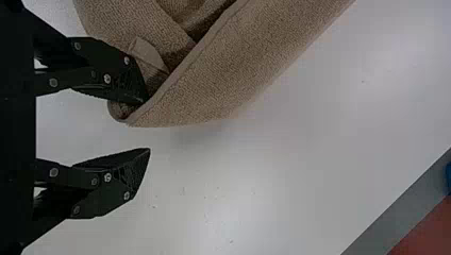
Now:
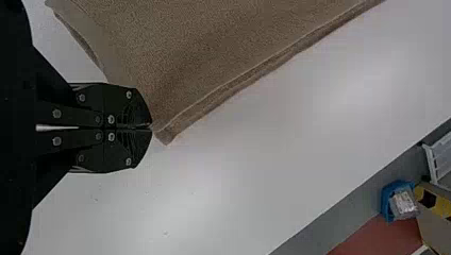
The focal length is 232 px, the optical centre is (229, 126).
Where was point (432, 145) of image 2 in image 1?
out of view
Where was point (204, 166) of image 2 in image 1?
[262, 155]
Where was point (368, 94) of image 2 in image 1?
[438, 42]
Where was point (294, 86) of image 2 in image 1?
[348, 48]
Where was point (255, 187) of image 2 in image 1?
[321, 172]
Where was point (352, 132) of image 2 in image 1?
[424, 92]
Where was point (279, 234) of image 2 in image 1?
[354, 224]
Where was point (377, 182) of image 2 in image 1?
[437, 160]
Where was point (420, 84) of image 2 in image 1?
out of view
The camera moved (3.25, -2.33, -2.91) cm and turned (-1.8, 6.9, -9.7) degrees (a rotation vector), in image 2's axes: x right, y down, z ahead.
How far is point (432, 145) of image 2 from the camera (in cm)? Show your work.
In image 1: out of view, so can't triangulate
Estimated depth ~ 164.8 cm
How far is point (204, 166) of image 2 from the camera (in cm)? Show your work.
In image 1: (262, 155)
Lens distortion: small
With the camera's turn undone = (262, 155) rotated by (1.8, -6.9, 9.7) degrees = (229, 150)
Shift in x = 229 - 204 = 25 px
Pixels from centre = 229 - 229 = 0 px
Depth = (focal length * move right - pixels from centre * move ahead) / shift = (232 * 3.25 - 0 * (-2.91)) / 25 = (754 - 0) / 25 = 754 / 25 = 30.2 cm
